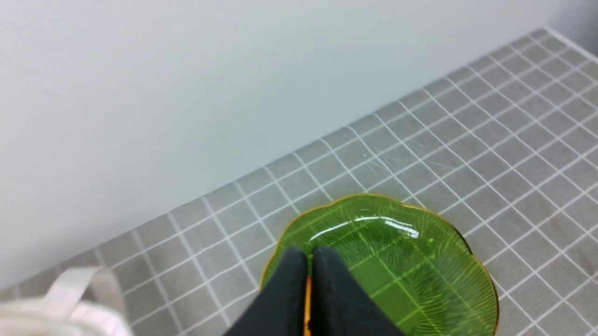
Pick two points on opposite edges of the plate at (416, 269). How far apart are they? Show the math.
True size ≈ 24.0 cm
Edges: (286, 227), (497, 299)
Size in pixels = √((497 − 286)² + (299 − 227)²) = 223 px
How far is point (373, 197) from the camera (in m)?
0.526
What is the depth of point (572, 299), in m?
0.483
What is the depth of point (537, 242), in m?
0.525
